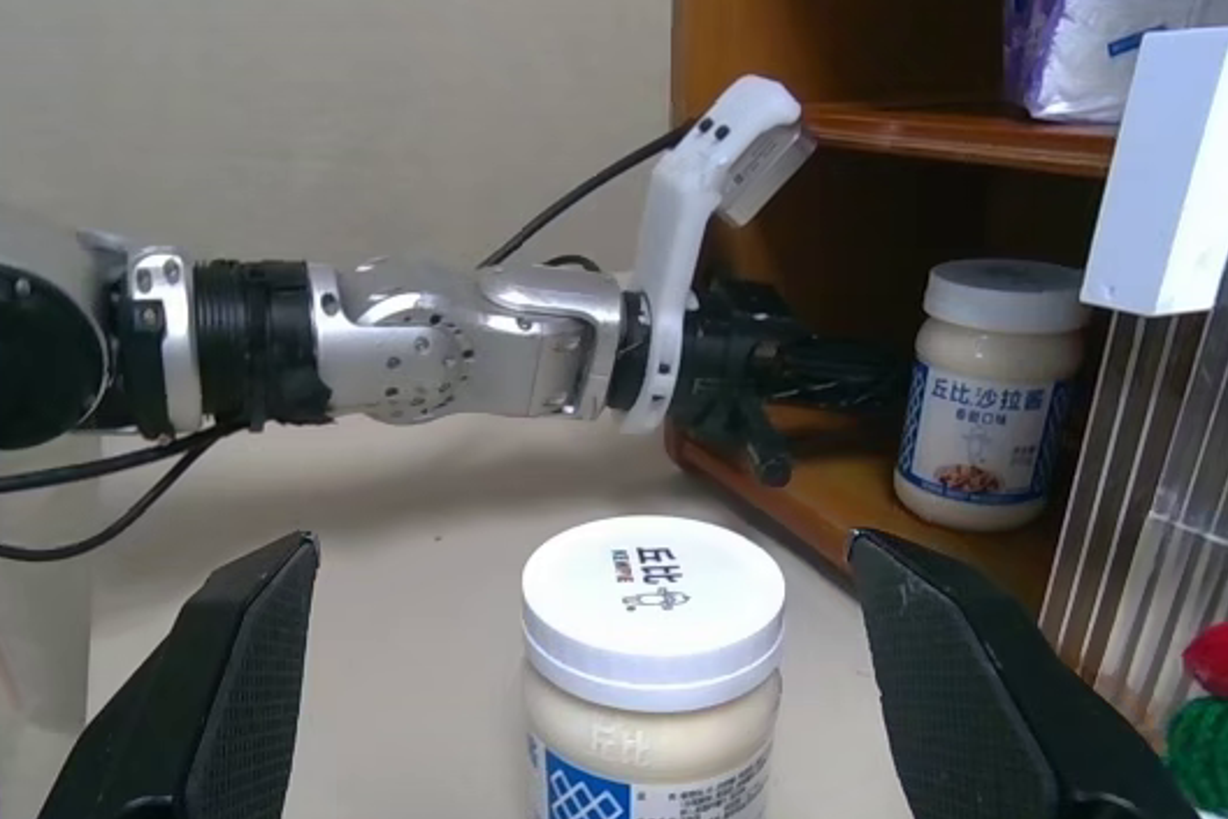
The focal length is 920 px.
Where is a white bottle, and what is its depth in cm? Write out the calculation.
Position in the image: (653, 615)
Opposite edges: (530, 740), (769, 740)
Size in pixels = 769 - 530 = 239 px
True size: about 5.1 cm
Depth = focal length * true size / size in pixels = 920 * 5.1 / 239 = 19.6 cm
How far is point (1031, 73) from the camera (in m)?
0.259
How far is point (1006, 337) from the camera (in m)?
0.294
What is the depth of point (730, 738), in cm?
18.4
